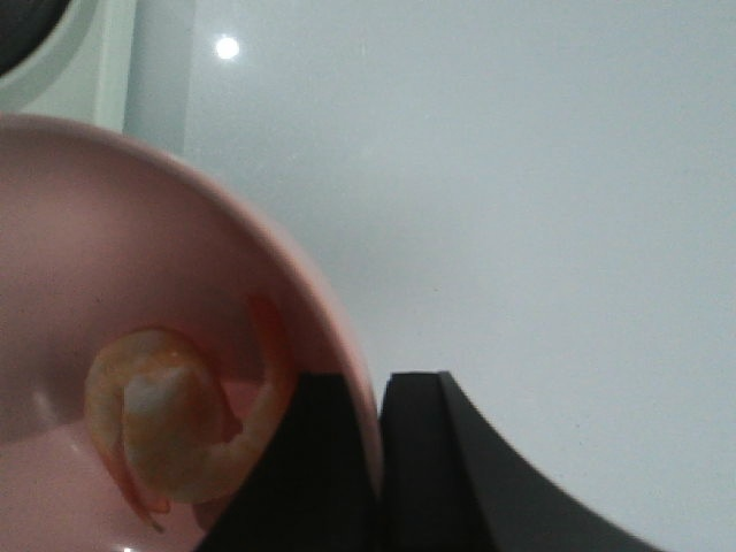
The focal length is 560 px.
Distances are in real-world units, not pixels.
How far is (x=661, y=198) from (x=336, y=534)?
0.319 meters

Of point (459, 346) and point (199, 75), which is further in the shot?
point (199, 75)

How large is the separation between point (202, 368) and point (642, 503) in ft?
0.855

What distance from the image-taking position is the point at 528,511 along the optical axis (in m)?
0.070

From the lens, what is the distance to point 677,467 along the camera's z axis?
0.307 m

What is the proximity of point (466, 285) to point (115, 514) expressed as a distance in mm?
215

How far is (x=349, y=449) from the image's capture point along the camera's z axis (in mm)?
86

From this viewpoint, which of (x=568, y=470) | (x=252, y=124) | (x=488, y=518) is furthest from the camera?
(x=252, y=124)

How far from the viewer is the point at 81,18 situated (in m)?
0.282

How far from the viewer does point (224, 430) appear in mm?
157

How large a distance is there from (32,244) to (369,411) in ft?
0.348

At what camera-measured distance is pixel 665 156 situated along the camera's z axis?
331mm

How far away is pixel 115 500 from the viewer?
16.0cm

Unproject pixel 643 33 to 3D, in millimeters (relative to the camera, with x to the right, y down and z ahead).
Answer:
(167, -137, 342)

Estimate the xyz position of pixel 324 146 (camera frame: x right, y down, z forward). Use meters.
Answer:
(-0.024, -0.069, 0.335)

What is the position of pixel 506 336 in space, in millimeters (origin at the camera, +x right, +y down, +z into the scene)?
(80, 41, 318)

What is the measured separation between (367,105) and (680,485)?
10.76 inches

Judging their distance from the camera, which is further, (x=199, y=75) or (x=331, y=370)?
(x=199, y=75)

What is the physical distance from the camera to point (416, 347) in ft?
1.043

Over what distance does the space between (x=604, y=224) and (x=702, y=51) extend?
123 millimetres

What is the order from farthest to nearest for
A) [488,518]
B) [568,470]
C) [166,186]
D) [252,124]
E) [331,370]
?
[252,124], [568,470], [331,370], [166,186], [488,518]

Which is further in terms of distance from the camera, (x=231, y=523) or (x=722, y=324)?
(x=722, y=324)

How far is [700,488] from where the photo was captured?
0.306 metres
